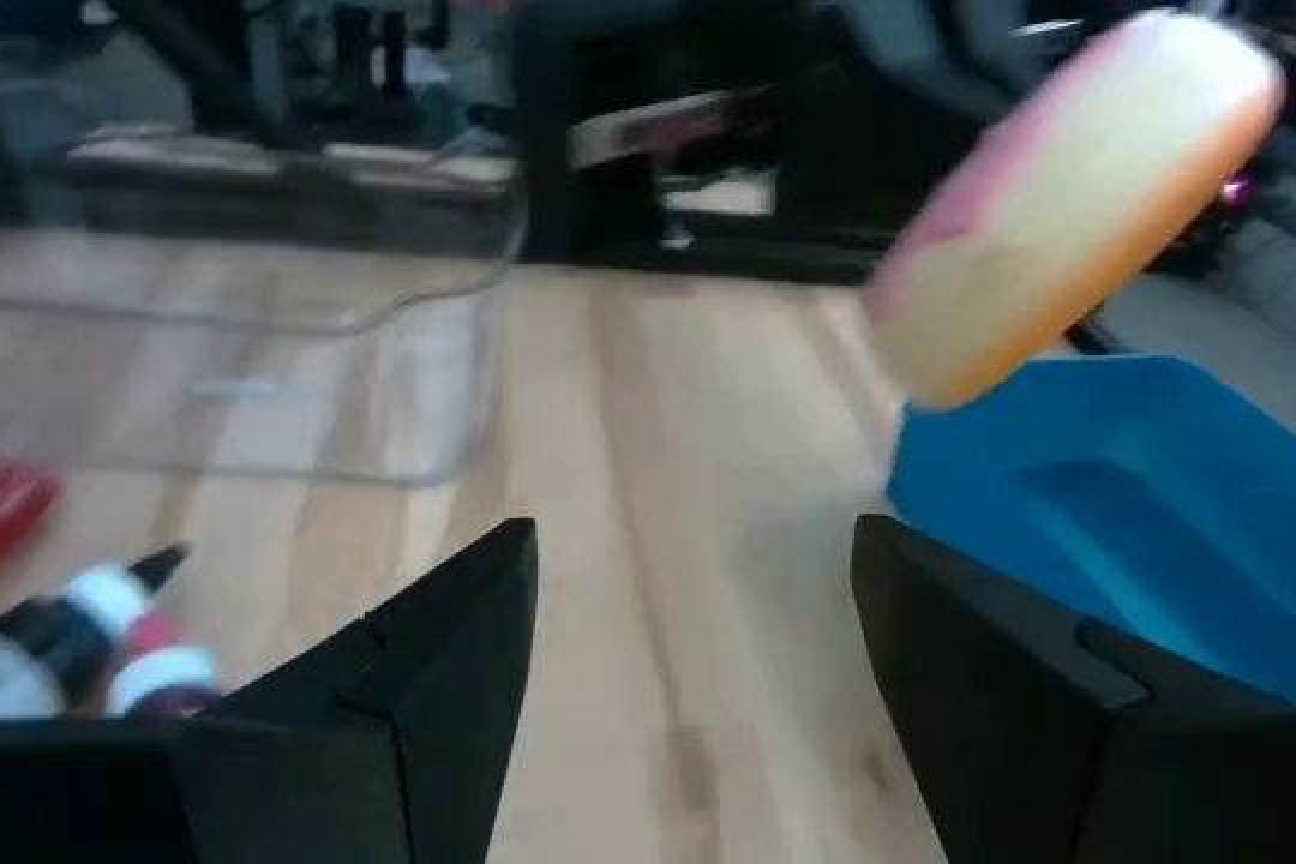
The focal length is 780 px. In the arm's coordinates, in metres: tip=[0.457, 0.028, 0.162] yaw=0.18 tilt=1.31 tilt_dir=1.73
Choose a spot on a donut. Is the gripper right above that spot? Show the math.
Donut: pixel (1076, 195)
Spot straight below the gripper: below the image
Gap right in the image ≈ 0.058 m
Gap up in the image ≈ 0.048 m
Image right, in the arm's axes = (cos(yaw), sin(yaw)) = (cos(0.18), sin(0.18)) = (0.984, 0.179)
Image up, in the arm's axes = (-sin(yaw), cos(yaw)) = (-0.179, 0.984)
Move = gap right · image right + gap up · image up = 0.058 · (0.984, 0.179) + 0.048 · (-0.179, 0.984) = (0.048, 0.058) m
Target = tip + move = (0.457, 0.028) + (0.048, 0.058) = (0.505, 0.086) m
Length of the move = √(0.048² + 0.058²) = 0.075 m
Lined up (within 0.02 m)? 0.075 ≥ 0.02, so no
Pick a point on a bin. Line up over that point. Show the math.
Bin: pixel (1146, 529)
Spot straight below the gripper: below the image
Gap right in the image ≈ 0.276 m
Gap up in the image ≈ 0.227 m
Image right, in the arm's axes = (cos(yaw), sin(yaw)) = (cos(0.18), sin(0.18)) = (0.984, 0.179)
Image up, in the arm's axes = (-sin(yaw), cos(yaw)) = (-0.179, 0.984)
Move = gap right · image right + gap up · image up = 0.276 · (0.984, 0.179) + 0.227 · (-0.179, 0.984) = (0.231, 0.273) m
Target = tip + move = (0.457, 0.028) + (0.231, 0.273) = (0.688, 0.301) m
Length of the move = √(0.231² + 0.273²) = 0.358 m
Lined up before moving (within 0.02 m)? 0.358 ≥ 0.02, so no
